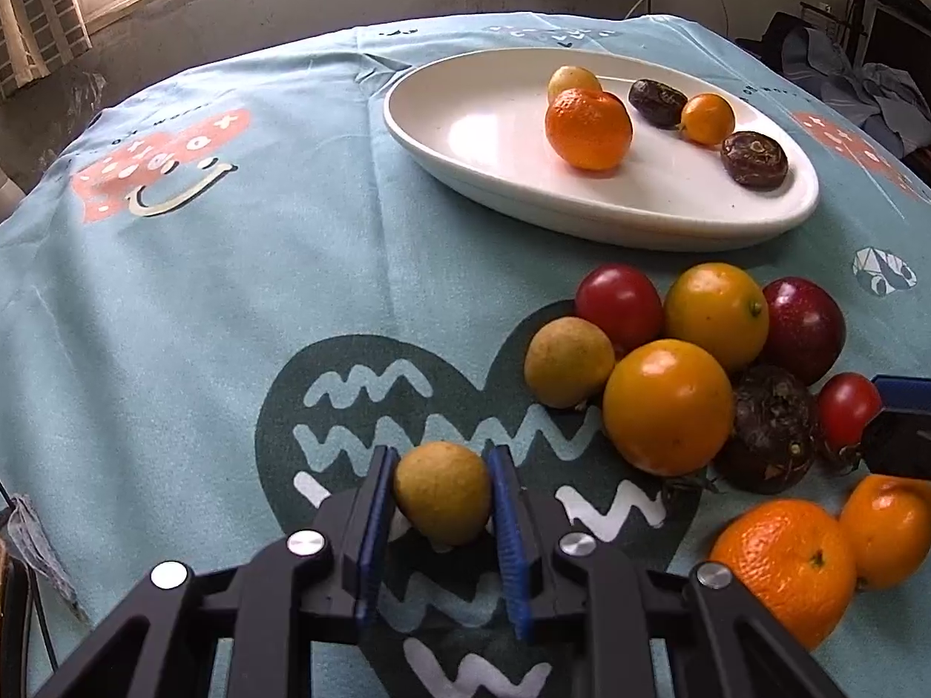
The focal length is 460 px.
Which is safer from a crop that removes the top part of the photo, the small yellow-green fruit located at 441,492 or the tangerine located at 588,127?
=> the small yellow-green fruit
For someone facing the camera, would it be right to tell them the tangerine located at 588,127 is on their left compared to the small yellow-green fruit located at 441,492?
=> yes
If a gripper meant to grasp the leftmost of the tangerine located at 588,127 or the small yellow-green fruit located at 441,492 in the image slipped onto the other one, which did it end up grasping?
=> the tangerine
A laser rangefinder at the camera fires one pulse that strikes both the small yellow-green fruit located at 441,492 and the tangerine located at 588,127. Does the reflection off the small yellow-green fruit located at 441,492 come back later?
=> no
